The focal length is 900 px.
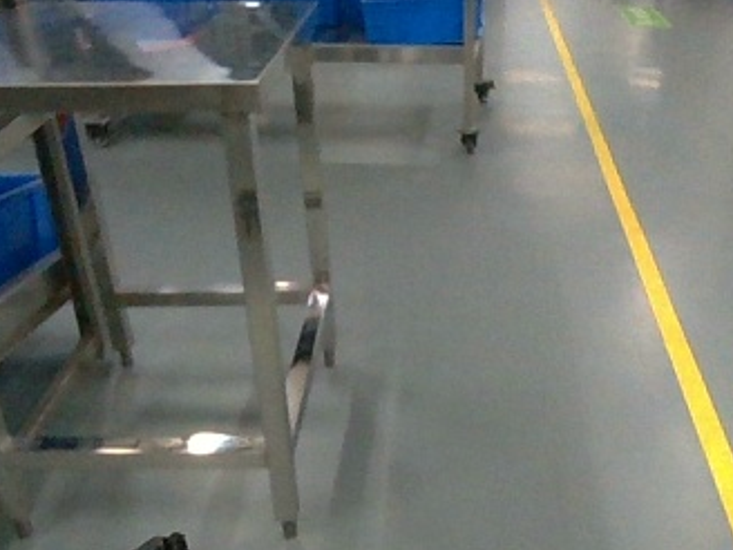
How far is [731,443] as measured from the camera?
1.710 m

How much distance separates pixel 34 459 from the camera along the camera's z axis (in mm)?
1513

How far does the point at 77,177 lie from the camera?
1.920 meters

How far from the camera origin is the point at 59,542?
1.573 meters

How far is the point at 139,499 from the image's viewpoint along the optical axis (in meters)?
1.664

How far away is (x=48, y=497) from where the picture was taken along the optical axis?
5.539ft

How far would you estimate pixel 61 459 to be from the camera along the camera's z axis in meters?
1.507

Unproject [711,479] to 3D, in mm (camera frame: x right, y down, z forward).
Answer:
(651, 387, 1613)

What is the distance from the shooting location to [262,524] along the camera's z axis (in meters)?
1.580

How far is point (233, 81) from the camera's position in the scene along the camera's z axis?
3.925 feet

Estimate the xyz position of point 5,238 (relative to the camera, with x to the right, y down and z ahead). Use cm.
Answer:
(-72.8, -6.9, 192.7)
